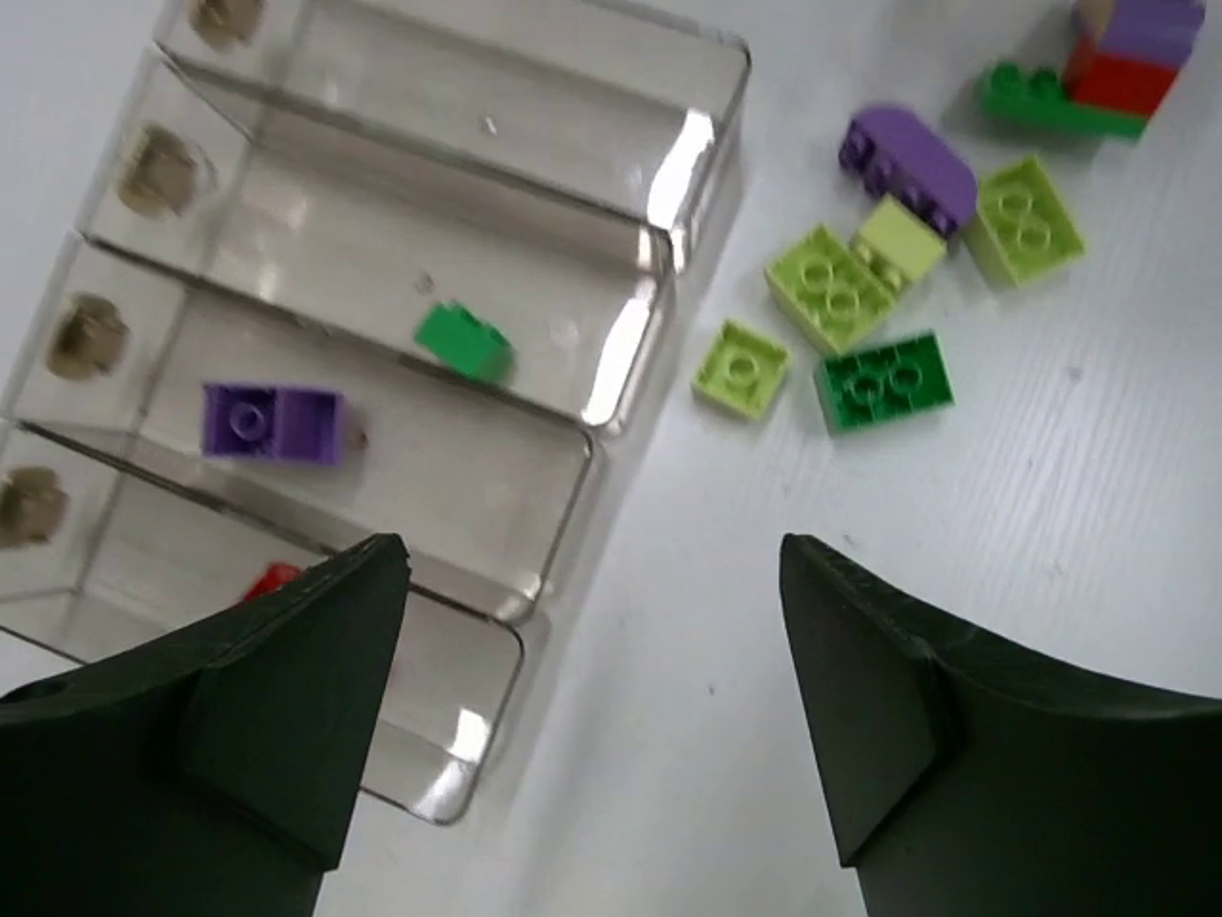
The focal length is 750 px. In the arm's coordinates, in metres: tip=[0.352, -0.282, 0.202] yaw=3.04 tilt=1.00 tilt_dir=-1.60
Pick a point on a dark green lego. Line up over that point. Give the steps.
Dark green lego: at (464, 344)
Going straight down, the gripper lands at: (655, 550)
Error right in the image ≈ -0.074 m
Error up in the image ≈ 0.085 m
Image right, in the arm's axes = (cos(yaw), sin(yaw)) = (cos(3.04), sin(3.04)) = (-0.995, 0.101)
Image up, in the arm's axes = (-sin(yaw), cos(yaw)) = (-0.101, -0.995)
Move = error right × image right + error up × image up = -0.074 × (-0.995, 0.101) + 0.085 × (-0.101, -0.995) = (0.065, -0.092) m
New position = tip + move = (0.352, -0.282) + (0.065, -0.092) = (0.417, -0.374) m
Length of the move = √(0.065² + (-0.092)²) = 0.113 m
Lined up before the move (within 0.02 m)? 0.113 ≥ 0.02, so no
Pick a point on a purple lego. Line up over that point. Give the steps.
Purple lego: at (270, 423)
Going straight down, the gripper lands at: (655, 550)
Error right in the image ≈ -0.156 m
Error up in the image ≈ 0.053 m
Image right, in the arm's axes = (cos(yaw), sin(yaw)) = (cos(3.04), sin(3.04)) = (-0.995, 0.101)
Image up, in the arm's axes = (-sin(yaw), cos(yaw)) = (-0.101, -0.995)
Move = error right × image right + error up × image up = -0.156 × (-0.995, 0.101) + 0.053 × (-0.101, -0.995) = (0.150, -0.068) m
New position = tip + move = (0.352, -0.282) + (0.150, -0.068) = (0.502, -0.350) m
Length of the move = √(0.150² + (-0.068)²) = 0.165 m
Lined up before the move (within 0.02 m)? 0.165 ≥ 0.02, so no
